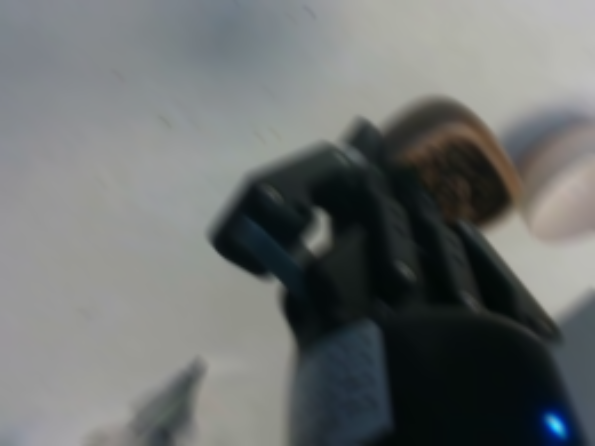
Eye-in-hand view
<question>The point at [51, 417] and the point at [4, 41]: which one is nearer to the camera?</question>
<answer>the point at [4, 41]</answer>
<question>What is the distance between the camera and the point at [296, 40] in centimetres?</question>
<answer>35.3 cm</answer>
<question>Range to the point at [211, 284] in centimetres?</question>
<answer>52.4 cm</answer>
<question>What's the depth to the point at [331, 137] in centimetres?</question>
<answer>42.2 cm</answer>
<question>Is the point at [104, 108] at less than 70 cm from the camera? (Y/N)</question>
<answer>Y</answer>
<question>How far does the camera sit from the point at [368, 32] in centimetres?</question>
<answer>36.3 cm</answer>
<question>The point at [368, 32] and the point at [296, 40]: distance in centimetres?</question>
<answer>4.8 cm</answer>
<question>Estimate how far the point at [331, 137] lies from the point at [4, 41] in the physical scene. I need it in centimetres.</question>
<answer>21.9 cm</answer>
